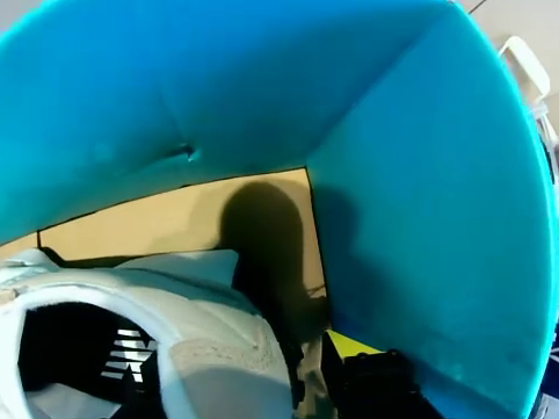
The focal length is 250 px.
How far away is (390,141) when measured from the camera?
72 millimetres

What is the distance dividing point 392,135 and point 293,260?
4.04 inches

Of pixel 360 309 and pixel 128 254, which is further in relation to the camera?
pixel 128 254

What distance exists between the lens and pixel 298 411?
0.439 ft

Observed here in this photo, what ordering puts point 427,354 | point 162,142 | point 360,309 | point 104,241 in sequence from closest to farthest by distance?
point 427,354 < point 162,142 < point 360,309 < point 104,241

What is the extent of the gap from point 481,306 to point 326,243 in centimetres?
10.4

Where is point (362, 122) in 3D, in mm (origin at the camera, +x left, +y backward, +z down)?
(-31, -84, -33)

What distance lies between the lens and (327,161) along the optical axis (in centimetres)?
12.2

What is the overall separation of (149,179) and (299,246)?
0.323ft

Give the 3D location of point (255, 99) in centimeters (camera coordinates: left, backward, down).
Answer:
(0.7, -7.3, -3.6)

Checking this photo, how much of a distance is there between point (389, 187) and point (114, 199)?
145 mm

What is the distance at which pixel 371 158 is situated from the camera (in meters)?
0.084

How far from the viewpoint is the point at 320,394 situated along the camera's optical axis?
139 mm

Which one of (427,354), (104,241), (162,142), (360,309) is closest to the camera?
(427,354)

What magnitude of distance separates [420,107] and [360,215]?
0.181 ft

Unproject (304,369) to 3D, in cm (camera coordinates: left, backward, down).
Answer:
(-1.8, -14.0, 10.8)

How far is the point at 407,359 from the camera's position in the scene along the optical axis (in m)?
0.069

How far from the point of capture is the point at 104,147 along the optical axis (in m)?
0.072

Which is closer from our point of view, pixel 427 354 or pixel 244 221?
pixel 427 354

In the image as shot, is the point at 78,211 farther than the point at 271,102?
Yes

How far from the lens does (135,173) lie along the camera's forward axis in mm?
102

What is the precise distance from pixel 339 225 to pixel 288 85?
0.249ft

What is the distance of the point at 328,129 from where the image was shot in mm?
106
